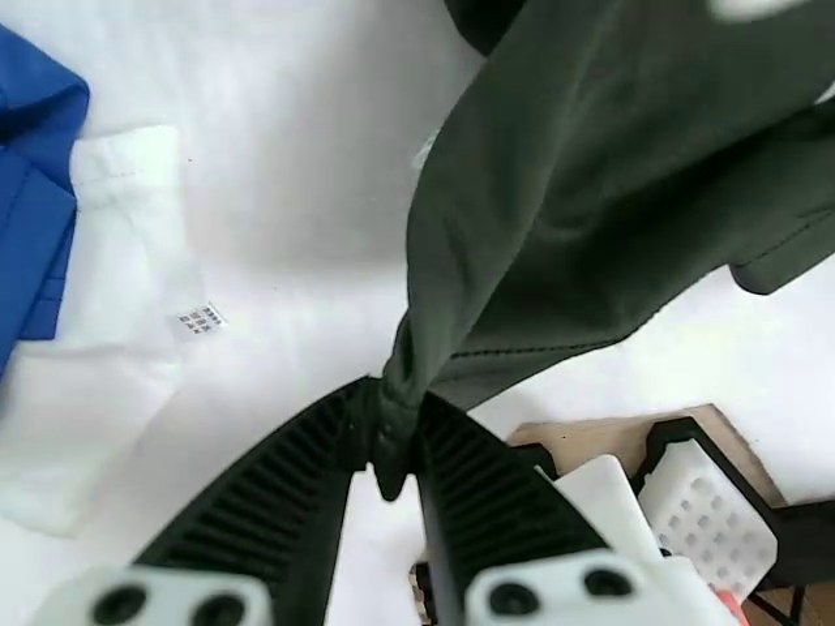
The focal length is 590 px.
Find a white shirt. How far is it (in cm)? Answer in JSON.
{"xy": [111, 314], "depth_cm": 17.1}
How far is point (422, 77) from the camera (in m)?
0.162
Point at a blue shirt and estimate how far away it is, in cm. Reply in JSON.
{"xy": [33, 145], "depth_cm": 15.6}
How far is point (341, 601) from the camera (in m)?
0.240
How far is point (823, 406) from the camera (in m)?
0.205
